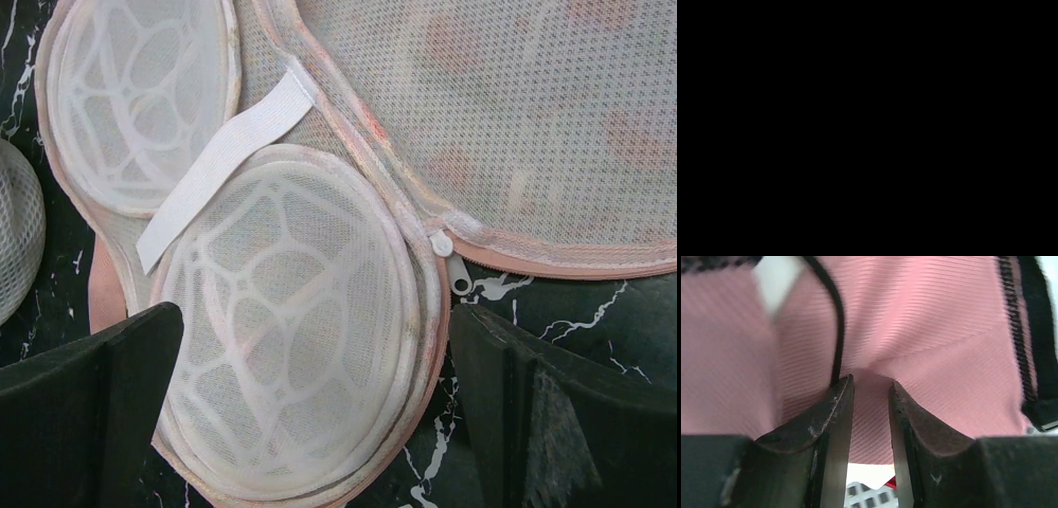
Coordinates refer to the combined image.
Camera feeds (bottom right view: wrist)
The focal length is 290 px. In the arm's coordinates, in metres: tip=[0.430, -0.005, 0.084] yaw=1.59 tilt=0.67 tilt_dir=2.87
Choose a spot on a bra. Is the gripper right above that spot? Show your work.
Bra: at (929, 318)
Spot straight below the gripper: (869, 385)
Gap right in the picture ≈ 0.028 m
Gap up in the picture ≈ 0.034 m
Picture right, in the arm's axes = (cos(yaw), sin(yaw)) = (cos(1.59), sin(1.59)) = (-0.019, 1.000)
Picture up, in the arm's axes = (-sin(yaw), cos(yaw)) = (-1.000, -0.019)
Move = gap right * picture right + gap up * picture up = 0.028 * (-0.019, 1.000) + 0.034 * (-1.000, -0.019) = (-0.035, 0.027) m
Goal = tip + move = (0.430, -0.005) + (-0.035, 0.027) = (0.395, 0.022) m
Distance to move = sqrt((-0.035)^2 + 0.027^2) = 0.044 m
Lined up (within 0.02 m)? 0.044 >= 0.02, so no
